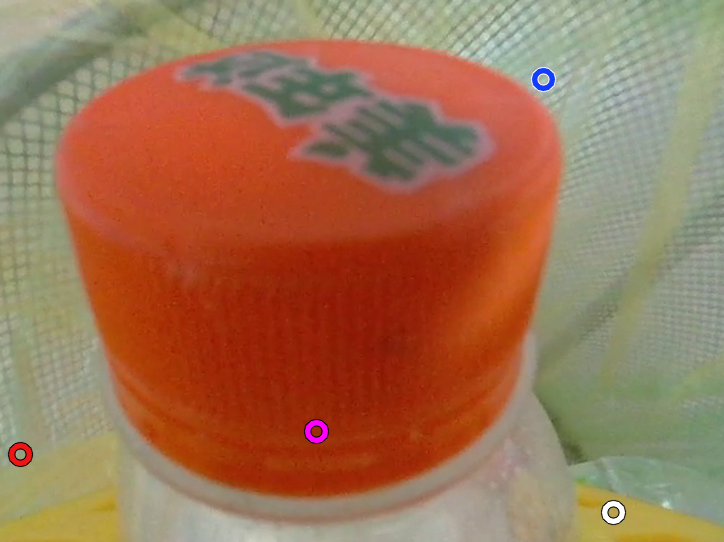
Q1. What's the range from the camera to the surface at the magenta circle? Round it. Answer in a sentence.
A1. The range from the camera to the surface at the magenta circle is 7 cm.

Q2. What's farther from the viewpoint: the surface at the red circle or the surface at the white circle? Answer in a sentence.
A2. Of the surface at the red circle and the surface at the white circle, the more distant from the viewpoint is the surface at the red circle.

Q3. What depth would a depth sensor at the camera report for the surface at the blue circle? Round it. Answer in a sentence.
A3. From the lens, the surface at the blue circle is about 16 cm away.

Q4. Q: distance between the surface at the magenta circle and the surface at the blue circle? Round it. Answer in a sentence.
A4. Measured point to point, the surface at the magenta circle and the surface at the blue circle are 13 cm apart.

